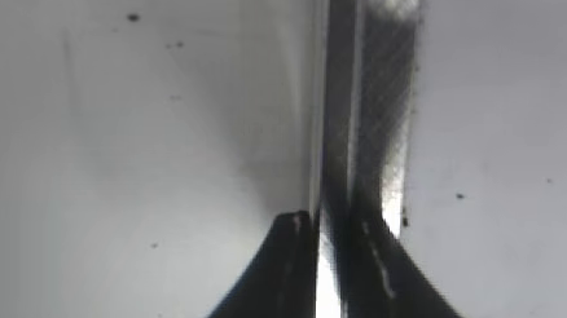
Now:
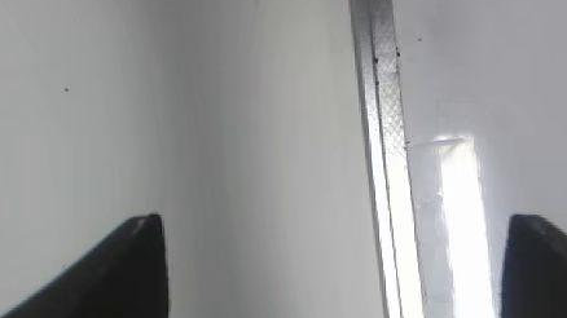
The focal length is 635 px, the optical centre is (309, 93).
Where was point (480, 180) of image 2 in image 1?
out of view
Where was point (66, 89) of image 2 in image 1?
out of view
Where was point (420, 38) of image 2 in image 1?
[472, 173]
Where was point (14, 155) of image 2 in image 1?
out of view
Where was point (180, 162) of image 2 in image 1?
out of view
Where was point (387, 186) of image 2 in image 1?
out of view
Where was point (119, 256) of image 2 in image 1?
on the gripper
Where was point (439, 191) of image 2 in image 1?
out of view
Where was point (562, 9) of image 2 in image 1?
out of view
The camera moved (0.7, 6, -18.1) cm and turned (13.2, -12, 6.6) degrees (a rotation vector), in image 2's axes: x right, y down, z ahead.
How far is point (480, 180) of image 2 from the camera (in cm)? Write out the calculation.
In image 1: out of view, so can't triangulate
Estimated depth ≈ 29.0 cm
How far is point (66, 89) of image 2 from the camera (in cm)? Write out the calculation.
In image 1: out of view, so can't triangulate
Estimated depth ≈ 30.0 cm
